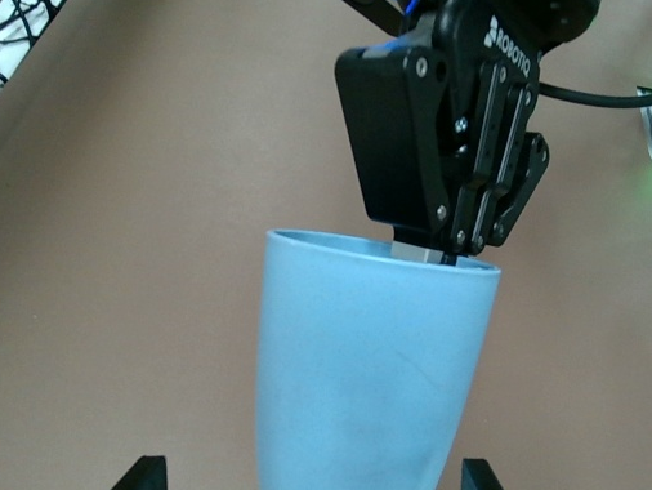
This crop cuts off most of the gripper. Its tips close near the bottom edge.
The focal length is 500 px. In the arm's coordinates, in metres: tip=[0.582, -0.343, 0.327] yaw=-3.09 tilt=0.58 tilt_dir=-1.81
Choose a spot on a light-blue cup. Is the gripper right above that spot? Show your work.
Light-blue cup: pixel (371, 338)
Where the gripper would land: (305, 478)
Offset right in the image ≈ 0.017 m
Offset up in the image ≈ 0.042 m
Image right, in the arm's axes = (cos(yaw), sin(yaw)) = (cos(-3.09), sin(-3.09)) = (-0.999, -0.052)
Image up, in the arm's axes = (-sin(yaw), cos(yaw)) = (0.052, -0.999)
Move = offset right × image right + offset up × image up = 0.017 × (-0.999, -0.052) + 0.042 × (0.052, -0.999) = (-0.015, -0.043) m
Goal = tip + move = (0.582, -0.343) + (-0.015, -0.043) = (0.567, -0.386) m
Length of the move = √((-0.015)² + (-0.043)²) = 0.046 m
Lined up (within 0.02 m)? 0.046 ≥ 0.02, so no
